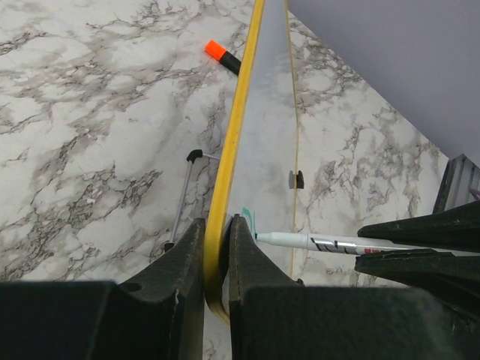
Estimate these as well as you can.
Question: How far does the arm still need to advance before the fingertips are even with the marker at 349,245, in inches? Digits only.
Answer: 0.3

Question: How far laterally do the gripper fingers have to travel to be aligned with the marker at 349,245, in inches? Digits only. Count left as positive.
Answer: -2.8

